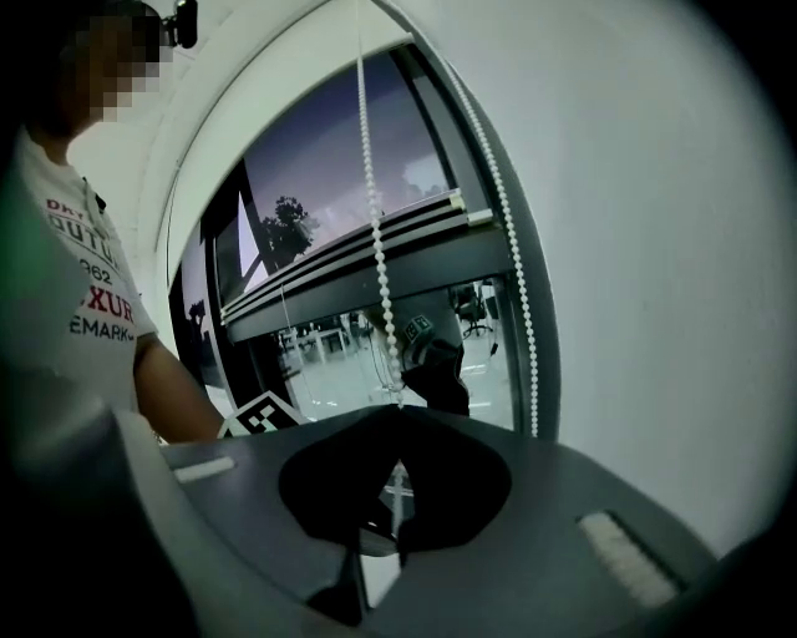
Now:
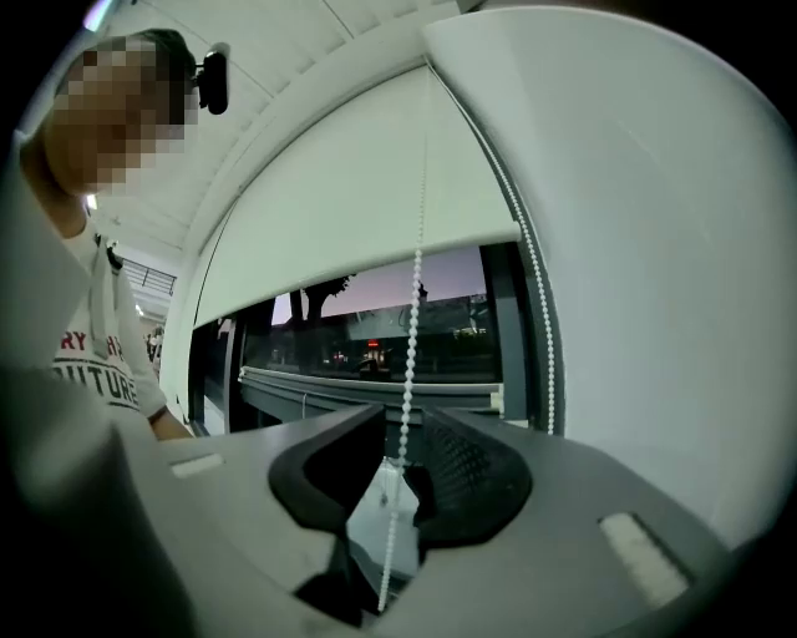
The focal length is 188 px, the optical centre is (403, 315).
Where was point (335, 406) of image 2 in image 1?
[311, 277]
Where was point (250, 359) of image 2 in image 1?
[228, 296]
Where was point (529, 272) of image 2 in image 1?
[456, 96]
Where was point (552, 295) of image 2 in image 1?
[479, 105]
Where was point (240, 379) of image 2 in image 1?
[223, 321]
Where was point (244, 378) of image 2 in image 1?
[226, 316]
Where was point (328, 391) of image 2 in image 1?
[302, 268]
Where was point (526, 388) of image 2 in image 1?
[479, 182]
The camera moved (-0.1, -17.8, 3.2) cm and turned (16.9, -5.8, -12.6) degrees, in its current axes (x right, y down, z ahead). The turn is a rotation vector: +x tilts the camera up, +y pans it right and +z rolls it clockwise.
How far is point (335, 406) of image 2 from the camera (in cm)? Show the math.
In image 1: (311, 277)
Lens distortion: too large to triangulate
Estimated depth ≈ 33.0 cm
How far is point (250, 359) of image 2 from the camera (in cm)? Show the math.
In image 1: (228, 296)
Lens distortion: too large to triangulate
Estimated depth ≈ 53.4 cm
